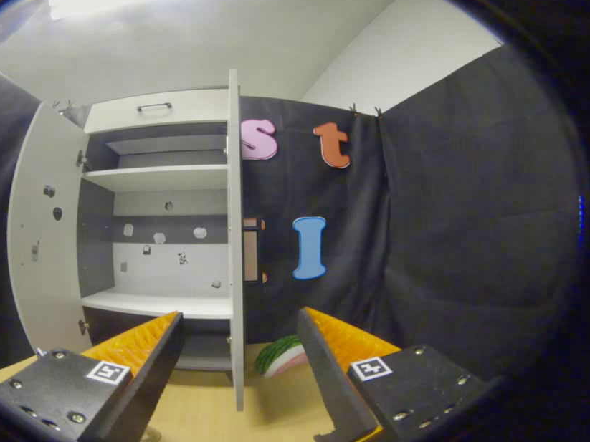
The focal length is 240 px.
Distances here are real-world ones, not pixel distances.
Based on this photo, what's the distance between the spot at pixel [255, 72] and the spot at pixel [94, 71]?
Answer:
1.92m
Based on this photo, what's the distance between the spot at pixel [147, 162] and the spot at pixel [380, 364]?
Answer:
0.95m
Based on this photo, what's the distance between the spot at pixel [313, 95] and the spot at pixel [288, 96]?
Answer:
0.52m
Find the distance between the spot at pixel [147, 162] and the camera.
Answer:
0.73m
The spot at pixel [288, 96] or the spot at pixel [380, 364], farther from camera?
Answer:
The spot at pixel [288, 96]
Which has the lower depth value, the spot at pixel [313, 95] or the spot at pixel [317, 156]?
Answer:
The spot at pixel [317, 156]
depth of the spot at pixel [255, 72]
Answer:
2.19m
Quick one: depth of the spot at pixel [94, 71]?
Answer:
1.25m
